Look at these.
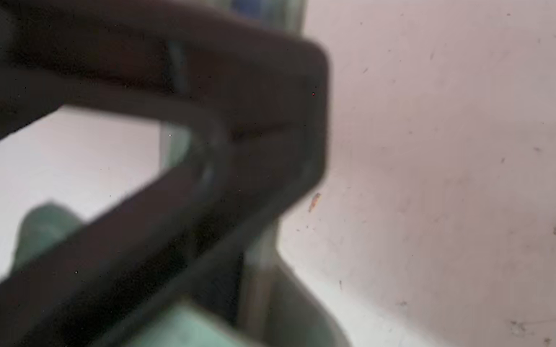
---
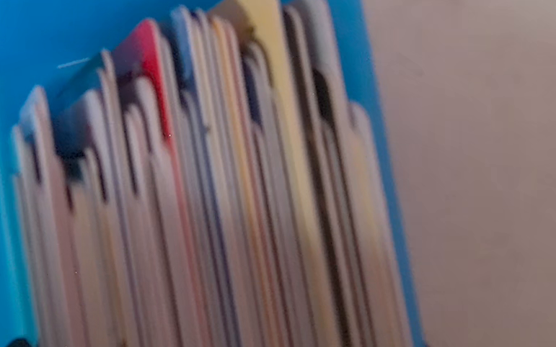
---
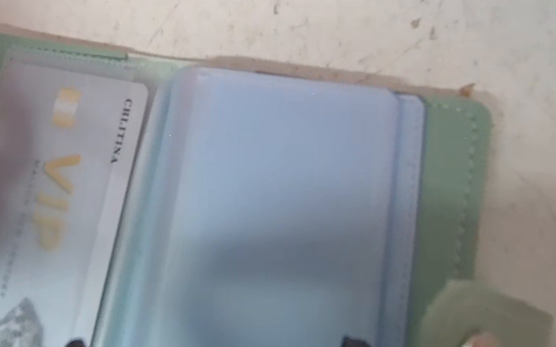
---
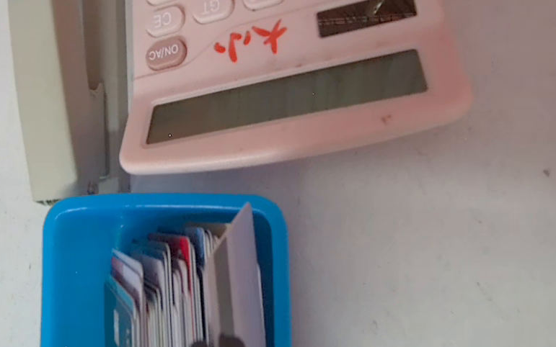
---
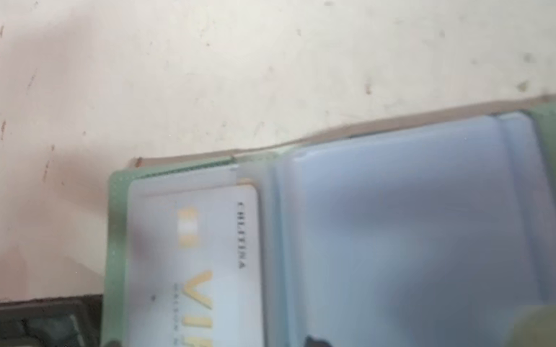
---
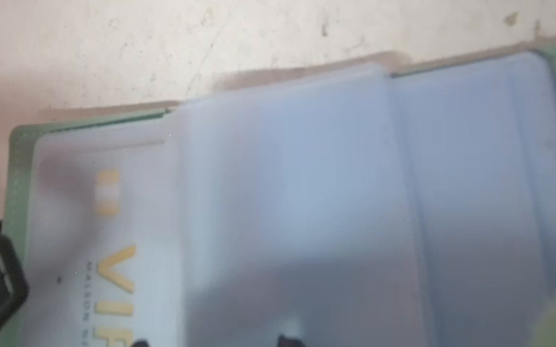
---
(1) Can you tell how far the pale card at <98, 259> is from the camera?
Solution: 12.8 centimetres
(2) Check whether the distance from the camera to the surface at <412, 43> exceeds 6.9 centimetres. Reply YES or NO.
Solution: YES
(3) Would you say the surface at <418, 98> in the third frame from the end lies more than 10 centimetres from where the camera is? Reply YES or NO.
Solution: YES
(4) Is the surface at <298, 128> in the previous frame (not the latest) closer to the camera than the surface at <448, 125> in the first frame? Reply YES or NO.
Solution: YES
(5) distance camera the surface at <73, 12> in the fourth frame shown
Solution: 18.7 centimetres
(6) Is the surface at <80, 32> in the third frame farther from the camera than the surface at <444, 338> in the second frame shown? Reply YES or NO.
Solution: YES
